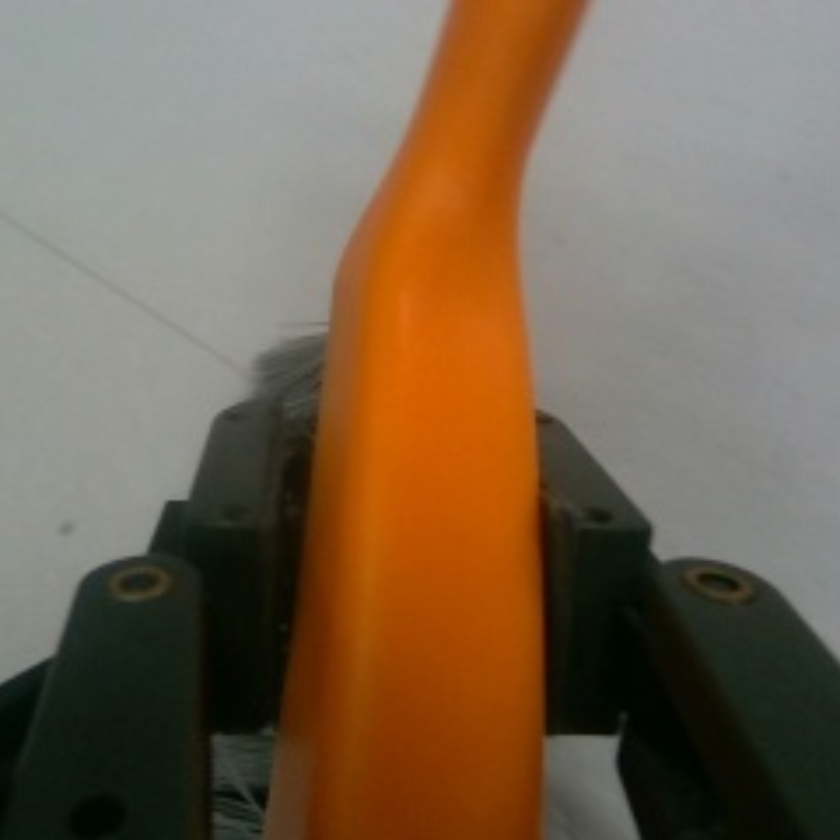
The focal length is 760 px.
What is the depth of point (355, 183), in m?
0.177
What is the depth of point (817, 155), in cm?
15.2
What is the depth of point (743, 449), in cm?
13.0
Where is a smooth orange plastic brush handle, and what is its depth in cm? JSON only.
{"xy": [411, 726], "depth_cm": 6.9}
